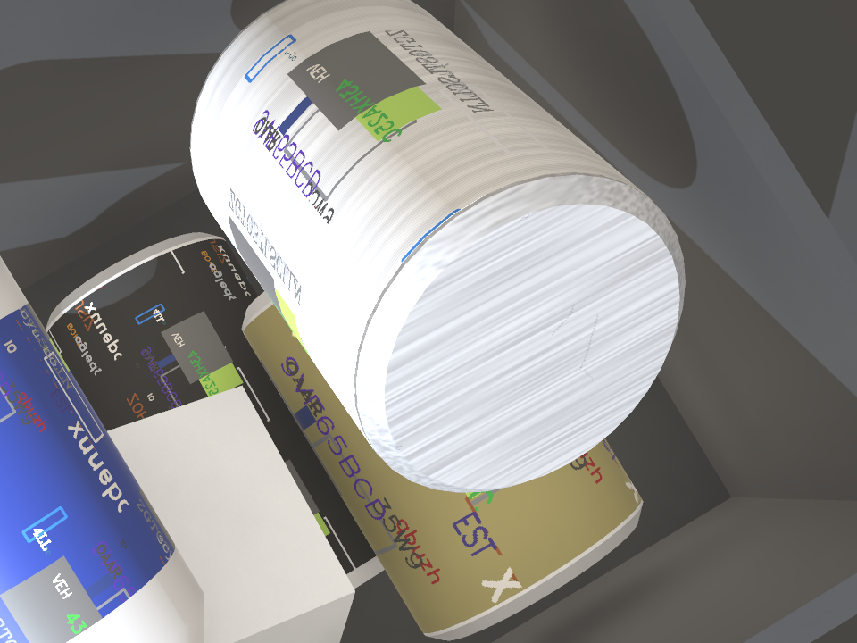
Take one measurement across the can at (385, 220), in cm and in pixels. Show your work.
Physical size ~ 12.5 cm
Endpoints: (209, 72), (623, 419)
Size in pixels = sqrt((623 - 209)**2 + (419 - 72)**2) = 540 px
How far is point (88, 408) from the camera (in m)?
0.312
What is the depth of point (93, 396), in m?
0.441
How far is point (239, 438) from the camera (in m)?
0.374
